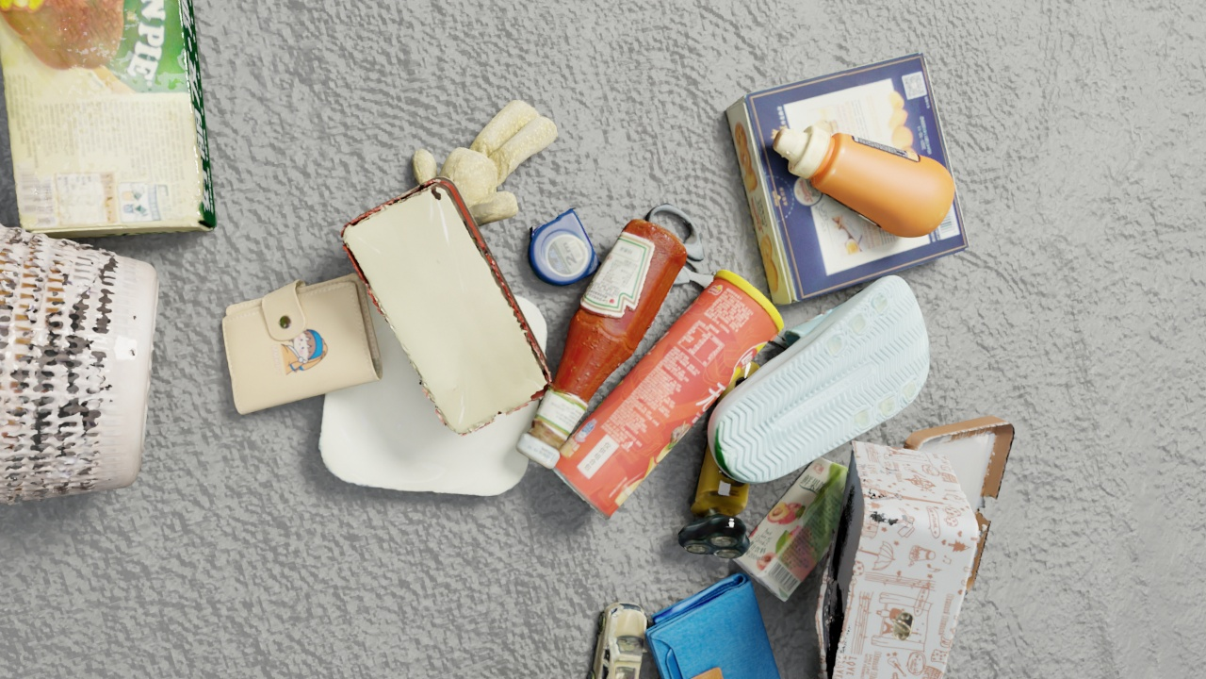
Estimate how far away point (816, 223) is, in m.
0.734
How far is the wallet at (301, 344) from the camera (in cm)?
63.5
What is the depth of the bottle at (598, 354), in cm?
67.8
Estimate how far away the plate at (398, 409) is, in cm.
67.7
